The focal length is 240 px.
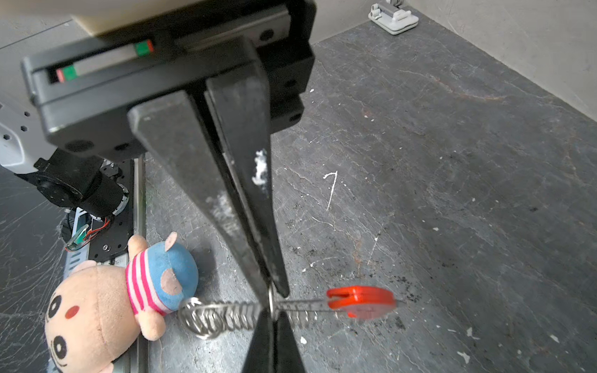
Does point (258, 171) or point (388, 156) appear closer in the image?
point (258, 171)

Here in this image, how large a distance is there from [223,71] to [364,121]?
0.404 m

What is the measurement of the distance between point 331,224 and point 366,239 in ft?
0.168

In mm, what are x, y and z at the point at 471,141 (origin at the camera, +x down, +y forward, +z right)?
(-66, 400, 268)

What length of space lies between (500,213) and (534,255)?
0.178ft

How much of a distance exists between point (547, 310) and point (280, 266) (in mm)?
347

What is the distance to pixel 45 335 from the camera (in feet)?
1.006

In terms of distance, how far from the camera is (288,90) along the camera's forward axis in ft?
0.394

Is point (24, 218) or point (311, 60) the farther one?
point (24, 218)

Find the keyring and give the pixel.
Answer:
(222, 318)

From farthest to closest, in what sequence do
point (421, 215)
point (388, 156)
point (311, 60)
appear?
point (388, 156), point (421, 215), point (311, 60)

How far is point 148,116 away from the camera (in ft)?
0.228

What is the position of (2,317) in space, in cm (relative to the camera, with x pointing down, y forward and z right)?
(19.2, 32.2, -46.0)

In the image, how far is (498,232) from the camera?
0.327 m

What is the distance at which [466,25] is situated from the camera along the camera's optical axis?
1.768 ft

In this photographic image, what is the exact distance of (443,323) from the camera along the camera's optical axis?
11.14 inches

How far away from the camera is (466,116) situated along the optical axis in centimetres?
42.6

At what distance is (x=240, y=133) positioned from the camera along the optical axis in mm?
78
